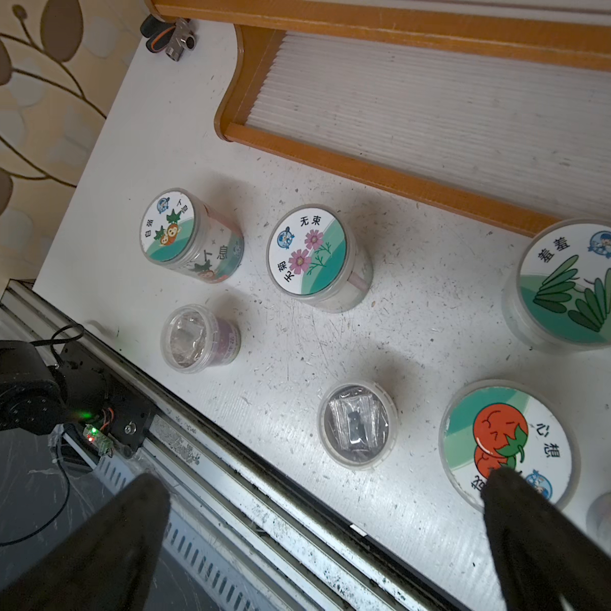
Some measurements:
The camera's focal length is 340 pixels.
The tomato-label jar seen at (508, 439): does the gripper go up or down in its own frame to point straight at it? down
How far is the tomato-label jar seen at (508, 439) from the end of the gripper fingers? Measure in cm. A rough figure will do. 18
